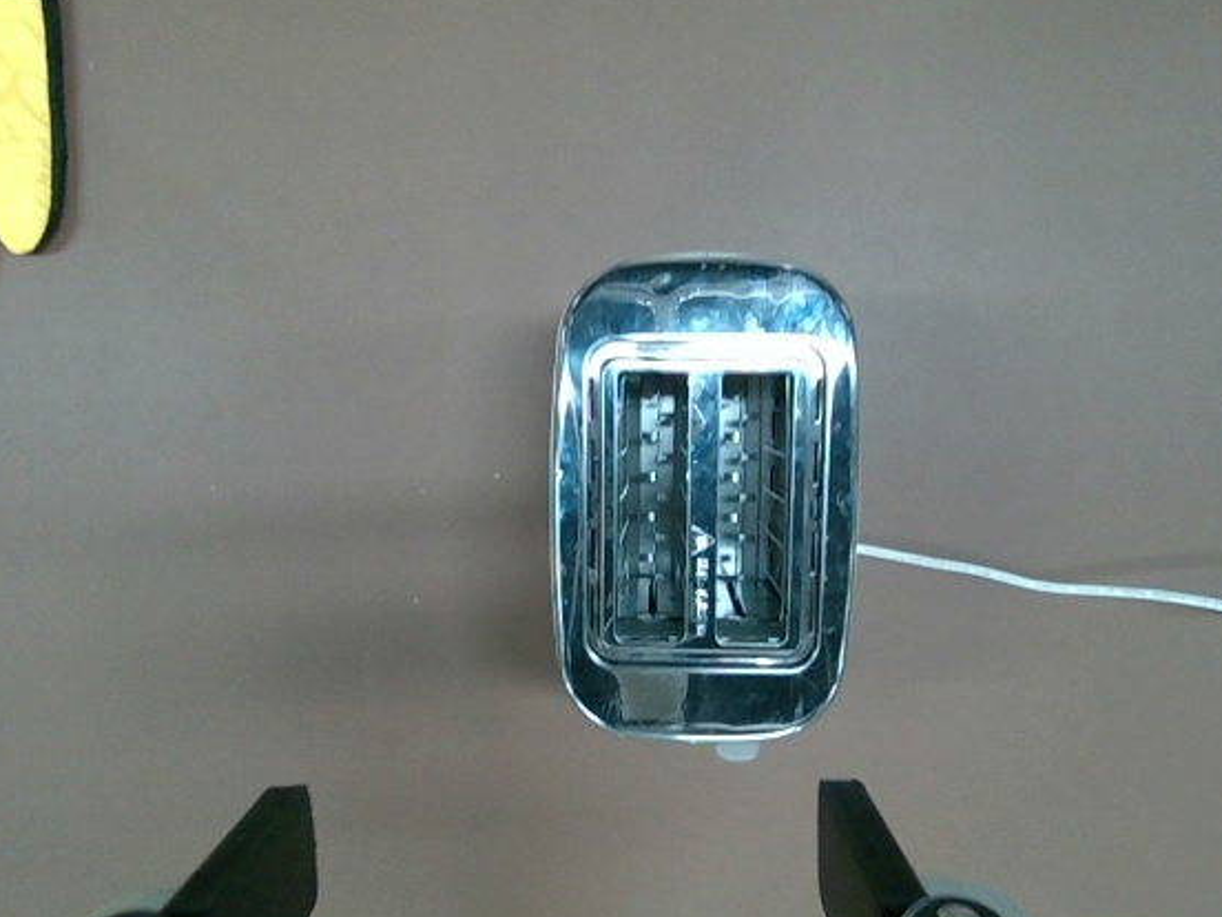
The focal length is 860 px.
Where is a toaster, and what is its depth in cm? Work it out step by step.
Location: (707, 528)
Edge pixels: (705, 258), (705, 740)
Apparent size = 740 - 258 = 482 px
Actual size ≈ 24.5 cm
Depth = focal length × actual size / apparent size = 860 × 24.5 / 482 = 43.7 cm
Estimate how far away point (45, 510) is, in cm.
63.2
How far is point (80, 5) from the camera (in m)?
0.591
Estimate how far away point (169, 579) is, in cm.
63.5
